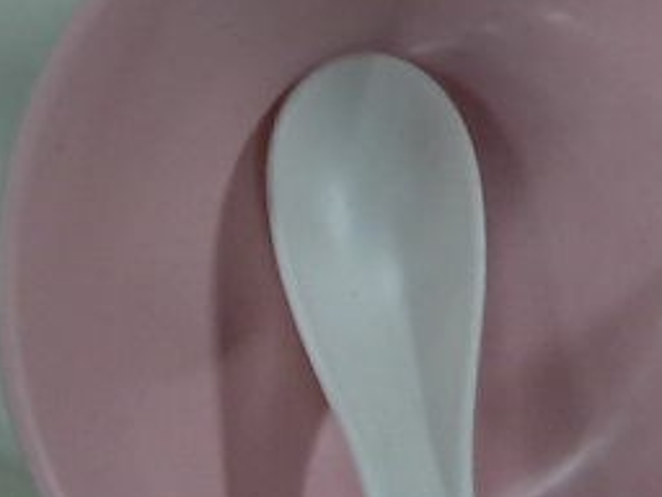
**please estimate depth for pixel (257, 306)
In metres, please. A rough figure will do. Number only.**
0.22

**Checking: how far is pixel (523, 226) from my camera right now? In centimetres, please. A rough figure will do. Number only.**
23

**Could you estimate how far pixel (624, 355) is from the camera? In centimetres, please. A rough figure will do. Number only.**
22

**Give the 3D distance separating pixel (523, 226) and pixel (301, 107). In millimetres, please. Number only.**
50

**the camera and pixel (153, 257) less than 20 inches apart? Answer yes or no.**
Yes

